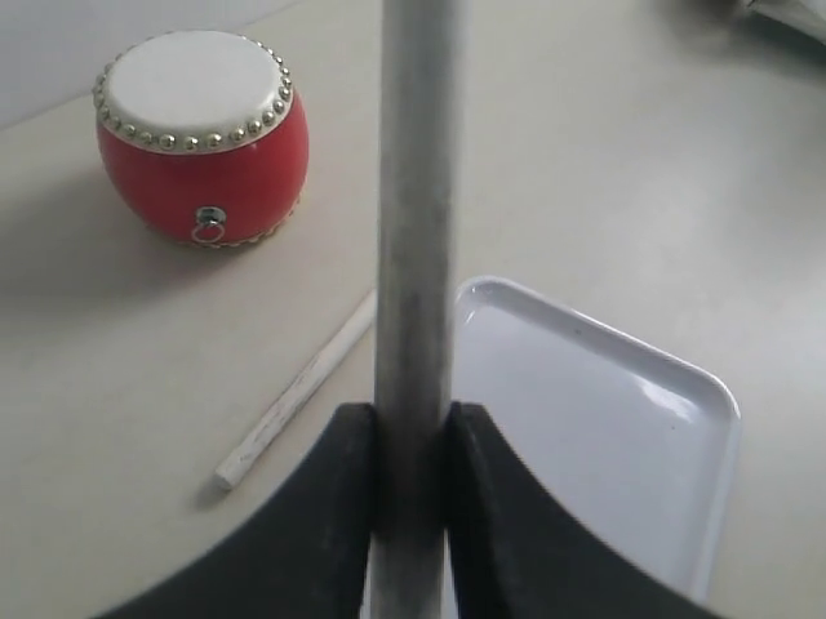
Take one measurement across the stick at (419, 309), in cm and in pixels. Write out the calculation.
Physical size ≈ 1.2 cm
Edges: (376, 308), (449, 310)
Size in pixels = √((449 - 376)² + (310 - 308)²) = 73 px
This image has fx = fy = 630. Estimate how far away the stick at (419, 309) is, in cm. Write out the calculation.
Distance from the camera = focal length · physical size / size in pixels = 630 · 1.2 / 73 = 10.4 cm
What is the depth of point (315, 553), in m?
0.070
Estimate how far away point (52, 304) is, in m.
0.422
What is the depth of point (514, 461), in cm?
9.4
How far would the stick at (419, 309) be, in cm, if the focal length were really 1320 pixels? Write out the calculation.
Distance from the camera = focal length · physical size / size in pixels = 1320 · 1.2 / 73 = 21.7 cm
